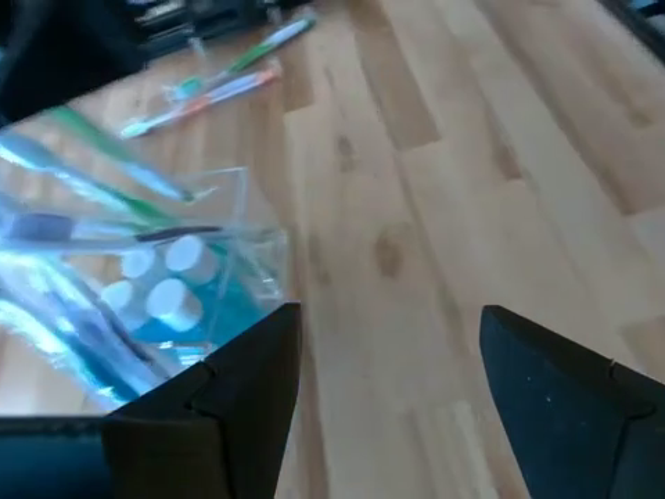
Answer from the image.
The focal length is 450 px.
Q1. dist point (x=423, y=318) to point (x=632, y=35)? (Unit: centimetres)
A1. 32.1 centimetres

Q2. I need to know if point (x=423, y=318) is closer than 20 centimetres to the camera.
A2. no

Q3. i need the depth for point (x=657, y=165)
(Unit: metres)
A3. 0.304 metres

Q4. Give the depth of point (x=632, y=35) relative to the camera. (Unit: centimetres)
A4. 38.1 centimetres

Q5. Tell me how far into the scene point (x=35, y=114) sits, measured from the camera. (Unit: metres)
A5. 0.196 metres

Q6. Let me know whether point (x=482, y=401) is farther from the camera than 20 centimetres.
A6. yes

